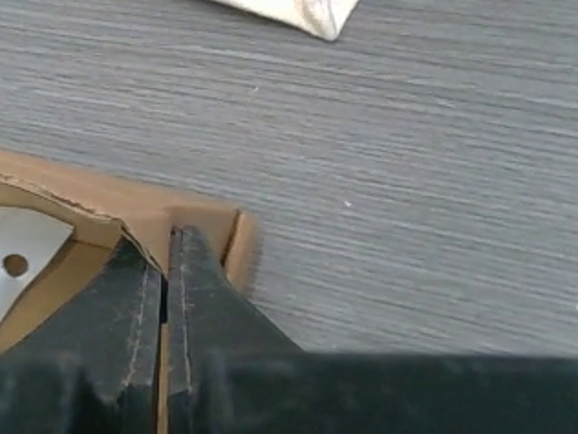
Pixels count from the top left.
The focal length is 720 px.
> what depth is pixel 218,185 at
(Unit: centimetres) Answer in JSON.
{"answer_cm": 23.4}
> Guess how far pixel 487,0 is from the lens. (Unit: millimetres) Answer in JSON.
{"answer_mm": 260}
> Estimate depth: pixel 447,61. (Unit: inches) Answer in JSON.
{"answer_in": 9.9}
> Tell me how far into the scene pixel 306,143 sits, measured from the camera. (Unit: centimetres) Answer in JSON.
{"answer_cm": 24.0}
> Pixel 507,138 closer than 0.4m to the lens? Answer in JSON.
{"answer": true}
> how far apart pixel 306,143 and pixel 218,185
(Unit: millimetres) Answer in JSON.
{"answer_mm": 32}
